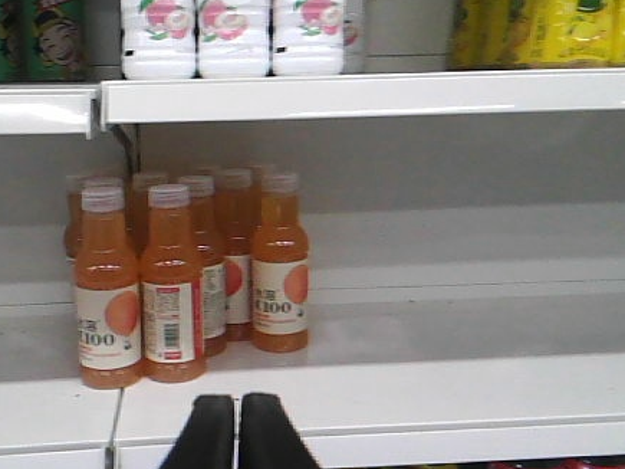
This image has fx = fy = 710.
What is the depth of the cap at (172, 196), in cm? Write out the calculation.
True size ≈ 3.7 cm
Endpoints: (150, 196), (188, 196)
Size in pixels = 188 - 150 = 38 px
Depth = focal length × true size / size in pixels = 710 × 3.7 / 38 = 69.1 cm
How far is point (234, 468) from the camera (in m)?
0.10
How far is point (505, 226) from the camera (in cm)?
93.9
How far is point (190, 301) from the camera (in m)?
0.70
